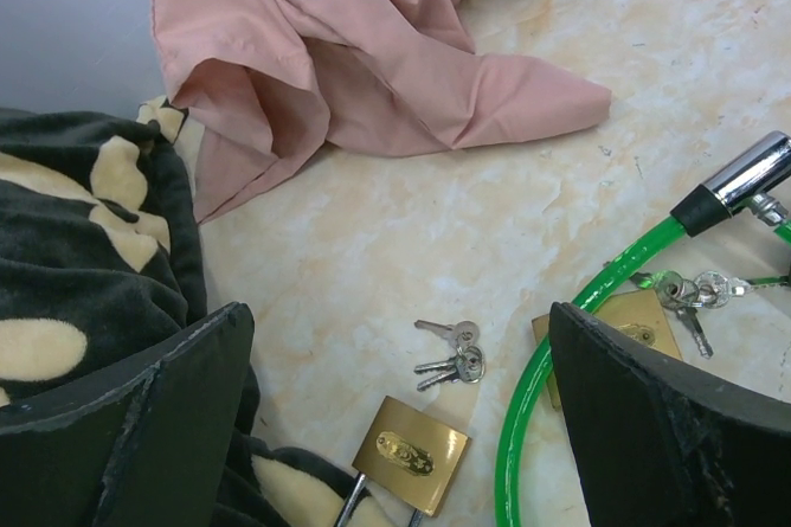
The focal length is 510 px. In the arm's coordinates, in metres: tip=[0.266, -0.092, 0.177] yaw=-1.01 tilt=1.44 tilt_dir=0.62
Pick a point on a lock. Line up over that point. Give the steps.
Lock: pixel (632, 312)
Where the gripper would land: (525, 423)
Gap right in the picture ≈ 0.062 m
Gap up in the picture ≈ 0.051 m
Picture right, in the arm's axes = (cos(yaw), sin(yaw)) = (cos(-1.01), sin(-1.01)) = (0.532, -0.847)
Picture up, in the arm's axes = (-sin(yaw), cos(yaw)) = (0.847, 0.532)
Move = gap right × picture right + gap up × picture up = 0.062 × (0.532, -0.847) + 0.051 × (0.847, 0.532) = (0.076, -0.025) m
Goal = tip + move = (0.266, -0.092) + (0.076, -0.025) = (0.342, -0.117) m
Distance to move = √(0.076² + (-0.025)²) = 0.080 m
Already lined up (within 0.02 m)? 0.080 ≥ 0.02, so no
